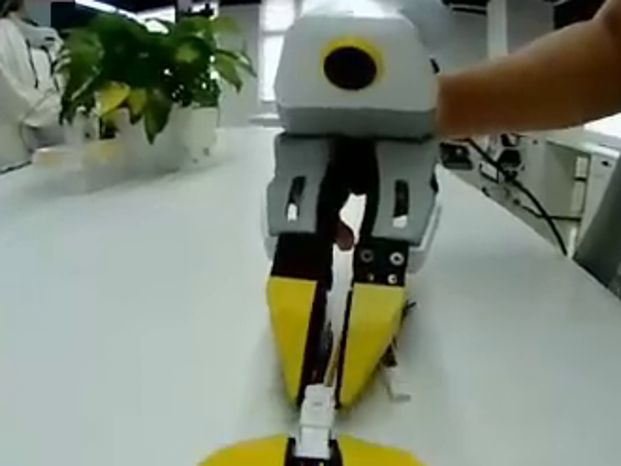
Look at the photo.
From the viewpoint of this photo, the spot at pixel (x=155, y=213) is 17.3 inches away.
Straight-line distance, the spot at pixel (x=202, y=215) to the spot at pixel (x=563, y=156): 141.5 inches.
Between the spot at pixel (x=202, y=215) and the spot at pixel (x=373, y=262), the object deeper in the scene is the spot at pixel (x=202, y=215).
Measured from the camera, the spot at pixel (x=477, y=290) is 10.3 inches away.
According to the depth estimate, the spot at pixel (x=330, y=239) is 7.3 inches from the camera.
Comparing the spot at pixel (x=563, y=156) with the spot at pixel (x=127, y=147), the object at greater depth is the spot at pixel (x=563, y=156).
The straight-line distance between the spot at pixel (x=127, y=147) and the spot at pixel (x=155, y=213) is 9.9 inches.
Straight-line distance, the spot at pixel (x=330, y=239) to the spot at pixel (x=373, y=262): 1.1 inches.
